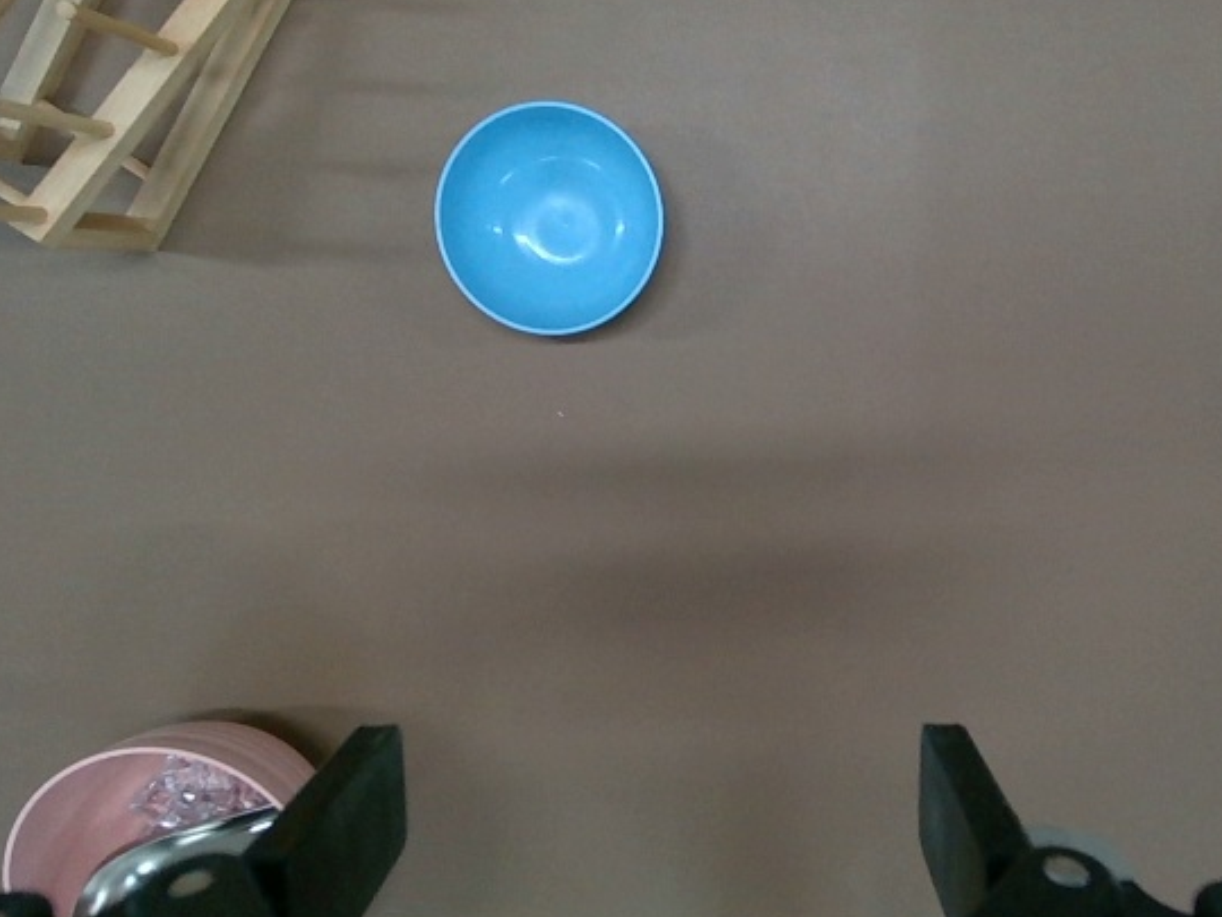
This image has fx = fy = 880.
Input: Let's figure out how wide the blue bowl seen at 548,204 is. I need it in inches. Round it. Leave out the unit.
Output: 5
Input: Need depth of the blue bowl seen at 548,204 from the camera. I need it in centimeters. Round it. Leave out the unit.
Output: 55
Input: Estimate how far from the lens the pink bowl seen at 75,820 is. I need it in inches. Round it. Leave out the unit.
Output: 23
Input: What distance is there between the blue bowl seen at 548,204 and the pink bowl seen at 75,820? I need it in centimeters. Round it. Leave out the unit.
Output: 52
